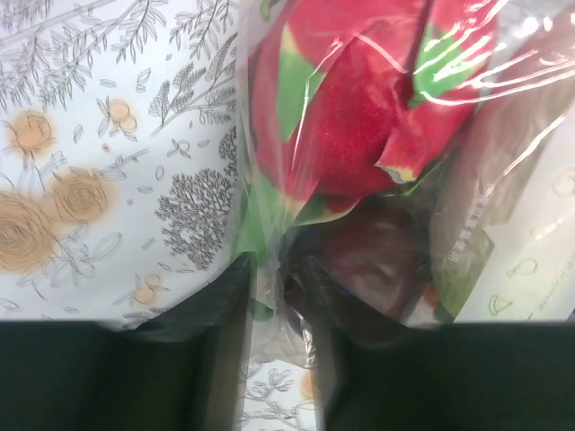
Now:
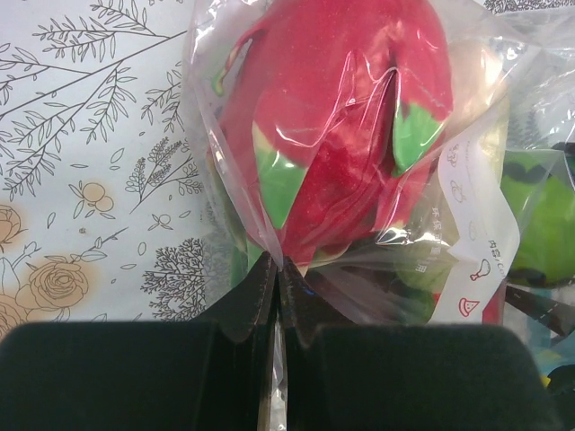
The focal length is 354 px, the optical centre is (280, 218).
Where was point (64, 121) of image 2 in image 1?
[97, 36]
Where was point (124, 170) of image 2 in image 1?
[149, 91]
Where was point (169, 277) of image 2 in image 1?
[183, 205]
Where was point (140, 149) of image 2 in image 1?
[166, 72]
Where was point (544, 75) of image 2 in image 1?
out of view
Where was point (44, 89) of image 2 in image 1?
[82, 2]
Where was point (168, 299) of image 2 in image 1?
[180, 228]
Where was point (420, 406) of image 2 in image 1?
on the gripper
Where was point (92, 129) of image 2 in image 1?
[123, 48]
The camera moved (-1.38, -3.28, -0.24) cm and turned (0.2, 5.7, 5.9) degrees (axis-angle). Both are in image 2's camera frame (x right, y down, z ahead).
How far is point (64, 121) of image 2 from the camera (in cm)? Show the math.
Same point in image 1: (97, 36)
Lens distortion: small
Corrected for the turn = (97, 36) rotated by (-0.2, -5.7, -5.9) degrees = (31, 49)
Parallax in y = 49 - 121 = -72 px
Pixels from centre = 49 - 218 = -169 px
Depth = (focal length * move down - pixels from centre * move ahead) / parallax = (354 * (-3.28) - (-169) * (-0.24)) / (-72) = (-1161.12 - 40.56) / (-72) = -1201.68 / (-72) = 16.7 cm
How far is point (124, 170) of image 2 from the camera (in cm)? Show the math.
Same point in image 1: (149, 91)
Lens distortion: small
Corrected for the turn = (149, 91) rotated by (-0.2, -5.7, -5.9) degrees = (94, 103)
Parallax in y = 103 - 170 = -67 px
Pixels from centre = 103 - 218 = -115 px
Depth = (focal length * move down - pixels from centre * move ahead) / parallax = (354 * (-3.28) - (-115) * (-0.24)) / (-67) = (-1161.12 - 27.6) / (-67) = -1188.72 / (-67) = 17.7 cm
